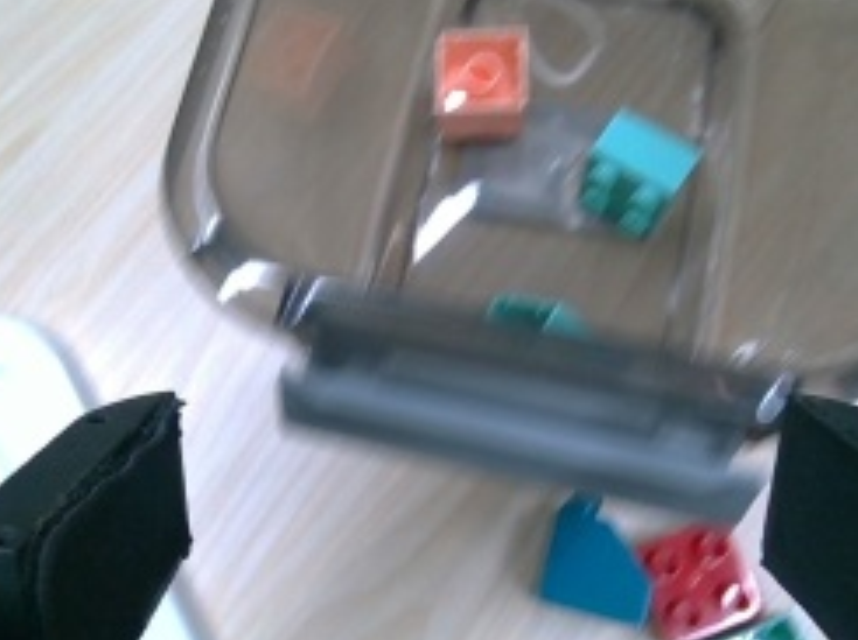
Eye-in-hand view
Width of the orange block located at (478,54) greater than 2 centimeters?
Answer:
yes
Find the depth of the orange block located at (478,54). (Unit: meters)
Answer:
around 0.281 meters
